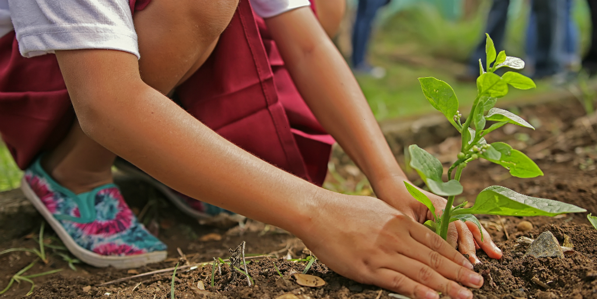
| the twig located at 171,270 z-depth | 63.3cm. |
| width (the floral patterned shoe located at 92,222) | 8.7cm. |
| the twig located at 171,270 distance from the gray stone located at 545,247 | 35.0cm. |
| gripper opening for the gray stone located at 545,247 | 3.0cm. |
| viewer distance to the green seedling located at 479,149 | 49.2cm. |
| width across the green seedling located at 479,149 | 15.2cm. |
